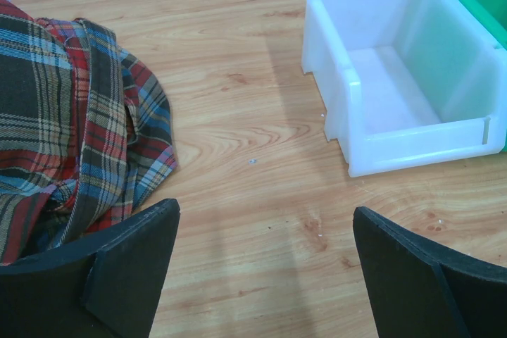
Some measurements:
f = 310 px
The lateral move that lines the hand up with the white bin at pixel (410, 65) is 14 centimeters to the right.
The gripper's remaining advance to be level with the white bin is 21 centimeters.
